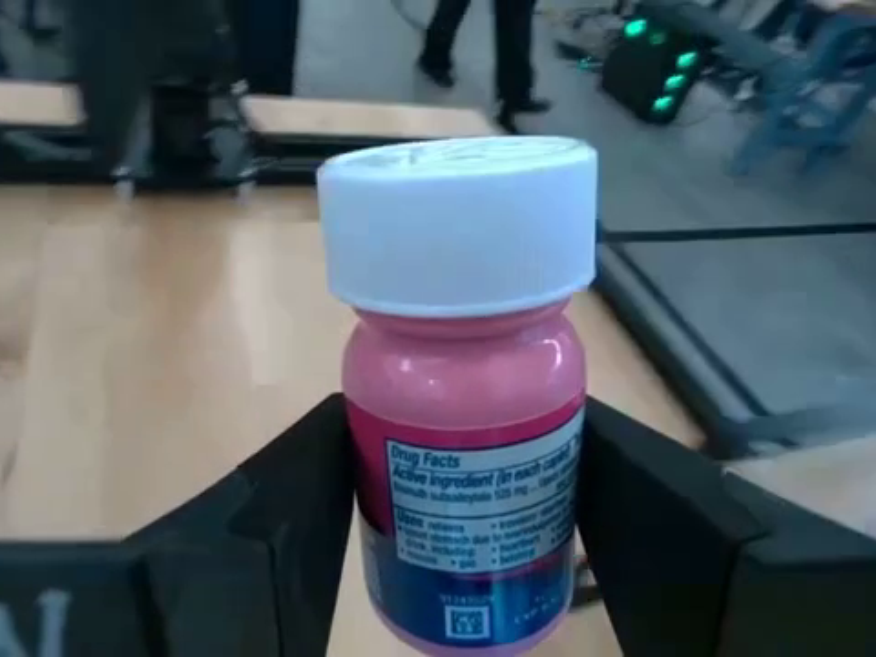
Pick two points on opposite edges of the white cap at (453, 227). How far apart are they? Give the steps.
Actual span ≈ 3.6 cm
Edges: (323, 227), (594, 227)
Span in pixels = 594 − 323 = 271 px
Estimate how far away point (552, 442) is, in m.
0.083
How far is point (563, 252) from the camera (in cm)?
7.5
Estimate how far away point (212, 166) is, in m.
0.546
